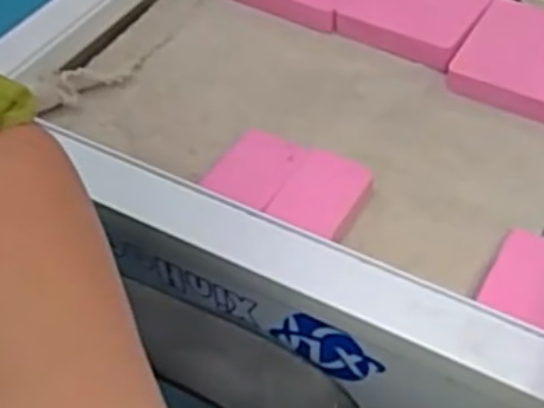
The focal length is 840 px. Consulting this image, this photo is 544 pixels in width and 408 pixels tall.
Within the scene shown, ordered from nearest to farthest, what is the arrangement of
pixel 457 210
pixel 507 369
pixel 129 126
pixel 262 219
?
pixel 507 369
pixel 262 219
pixel 457 210
pixel 129 126

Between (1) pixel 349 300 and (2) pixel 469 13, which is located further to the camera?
(2) pixel 469 13

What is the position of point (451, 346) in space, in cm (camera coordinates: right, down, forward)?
(9.0, 7.2, 41.9)

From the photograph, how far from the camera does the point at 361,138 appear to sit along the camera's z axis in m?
0.580

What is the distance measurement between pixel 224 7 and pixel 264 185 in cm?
20.6

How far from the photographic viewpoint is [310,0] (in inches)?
25.68

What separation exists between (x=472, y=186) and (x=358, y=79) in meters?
0.127

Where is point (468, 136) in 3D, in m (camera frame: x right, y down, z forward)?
(0.137, -0.047, 0.573)

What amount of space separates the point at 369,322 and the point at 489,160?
180mm

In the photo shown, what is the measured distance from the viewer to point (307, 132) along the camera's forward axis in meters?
0.586

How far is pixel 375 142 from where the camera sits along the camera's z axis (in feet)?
1.890

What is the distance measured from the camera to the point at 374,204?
54.3 cm

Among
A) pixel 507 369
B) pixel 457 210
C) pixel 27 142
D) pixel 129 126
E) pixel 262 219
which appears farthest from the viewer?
pixel 129 126

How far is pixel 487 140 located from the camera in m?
0.570

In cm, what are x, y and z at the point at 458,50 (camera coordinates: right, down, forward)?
(13.7, -11.3, 60.4)

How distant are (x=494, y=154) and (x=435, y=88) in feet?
0.268

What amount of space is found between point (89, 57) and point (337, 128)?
0.639 feet

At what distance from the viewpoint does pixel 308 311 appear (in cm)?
45.9

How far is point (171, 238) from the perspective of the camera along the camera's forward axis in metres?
0.484

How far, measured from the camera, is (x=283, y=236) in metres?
0.477

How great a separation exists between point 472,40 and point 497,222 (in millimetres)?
157

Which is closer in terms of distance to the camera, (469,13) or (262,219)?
(262,219)

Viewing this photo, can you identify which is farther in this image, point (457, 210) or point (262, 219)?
point (457, 210)
